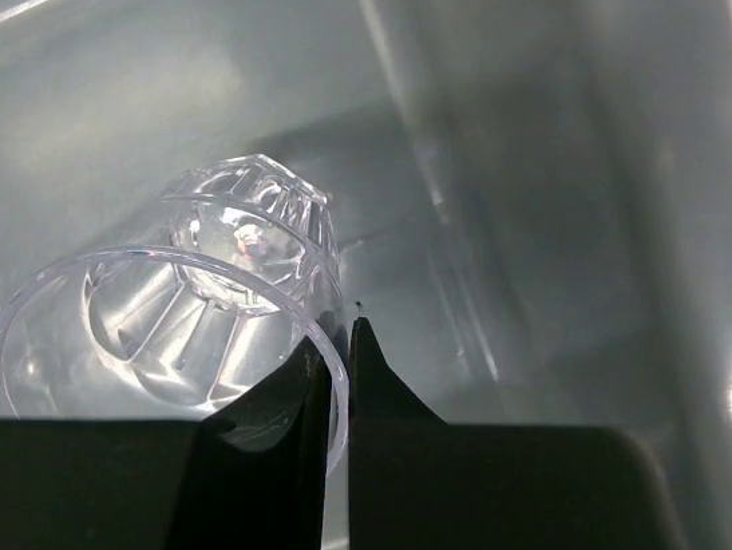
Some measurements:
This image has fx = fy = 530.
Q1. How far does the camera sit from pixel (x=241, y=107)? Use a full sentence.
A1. The range from the camera to pixel (x=241, y=107) is 23.0 cm.

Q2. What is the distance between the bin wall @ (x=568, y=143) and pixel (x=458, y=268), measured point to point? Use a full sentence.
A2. Taking depth into account, the bin wall @ (x=568, y=143) and pixel (x=458, y=268) are 7.4 cm apart.

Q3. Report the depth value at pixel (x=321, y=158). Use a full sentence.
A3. The z-distance from the camera to pixel (x=321, y=158) is 23.5 cm.

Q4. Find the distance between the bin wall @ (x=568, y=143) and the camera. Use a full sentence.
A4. The bin wall @ (x=568, y=143) sits 23.4 cm from the camera.

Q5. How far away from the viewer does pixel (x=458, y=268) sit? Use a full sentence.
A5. Pixel (x=458, y=268) lies at roughly 24.4 cm from the camera.

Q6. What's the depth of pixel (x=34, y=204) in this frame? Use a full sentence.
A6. The depth of pixel (x=34, y=204) is 24.0 cm.

